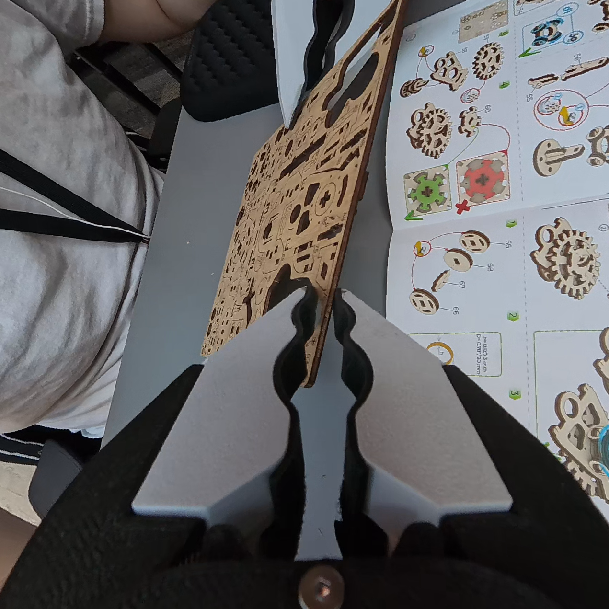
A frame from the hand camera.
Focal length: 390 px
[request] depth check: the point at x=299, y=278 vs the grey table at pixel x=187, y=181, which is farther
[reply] The grey table at pixel x=187, y=181.
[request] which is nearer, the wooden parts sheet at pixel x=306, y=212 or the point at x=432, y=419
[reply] Going with the point at x=432, y=419.
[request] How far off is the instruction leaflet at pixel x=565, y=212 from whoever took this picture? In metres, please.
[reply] The depth is 0.181 m.
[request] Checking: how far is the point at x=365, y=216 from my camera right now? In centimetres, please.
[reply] I'd say 24.8 cm.
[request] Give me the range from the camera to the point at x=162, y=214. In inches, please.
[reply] Looks like 14.7 in.
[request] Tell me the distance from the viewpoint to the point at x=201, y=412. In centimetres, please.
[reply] Around 8.3 cm.
